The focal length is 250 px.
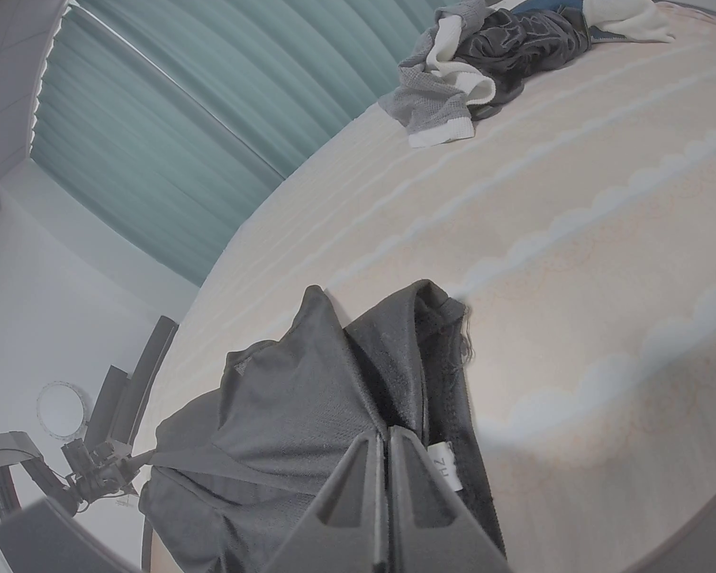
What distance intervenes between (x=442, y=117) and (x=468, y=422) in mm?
297

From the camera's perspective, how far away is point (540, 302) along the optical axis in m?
0.095

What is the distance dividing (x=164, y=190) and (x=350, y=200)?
2.162m

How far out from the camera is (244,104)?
1281 millimetres

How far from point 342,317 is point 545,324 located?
0.139 m

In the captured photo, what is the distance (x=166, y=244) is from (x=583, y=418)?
2816 millimetres

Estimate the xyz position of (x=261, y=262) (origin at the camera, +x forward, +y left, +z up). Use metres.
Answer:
(0.486, 0.196, 0.049)

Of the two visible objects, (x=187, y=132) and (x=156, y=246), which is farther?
(x=156, y=246)

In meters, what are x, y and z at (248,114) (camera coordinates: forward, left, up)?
(1.329, 0.703, 1.084)

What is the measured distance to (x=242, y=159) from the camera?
1541 mm

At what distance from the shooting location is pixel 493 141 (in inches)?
7.60

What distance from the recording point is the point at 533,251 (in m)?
0.111

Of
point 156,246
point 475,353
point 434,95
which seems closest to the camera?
point 475,353

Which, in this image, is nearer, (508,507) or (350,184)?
(508,507)

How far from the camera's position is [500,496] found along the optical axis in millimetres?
63

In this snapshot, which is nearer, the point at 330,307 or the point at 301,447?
the point at 301,447

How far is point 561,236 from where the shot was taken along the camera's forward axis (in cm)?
10.3

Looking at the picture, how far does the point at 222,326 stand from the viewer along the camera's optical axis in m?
0.436

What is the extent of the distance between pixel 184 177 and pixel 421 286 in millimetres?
2190

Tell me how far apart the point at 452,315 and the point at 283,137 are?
1735 mm

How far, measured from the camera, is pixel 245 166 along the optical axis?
1.578 meters

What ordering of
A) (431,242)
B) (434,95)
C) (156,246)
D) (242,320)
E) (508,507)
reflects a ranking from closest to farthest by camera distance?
(508,507) < (431,242) < (434,95) < (242,320) < (156,246)

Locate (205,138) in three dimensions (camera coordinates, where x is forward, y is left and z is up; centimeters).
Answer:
(141.1, 104.7, 101.7)
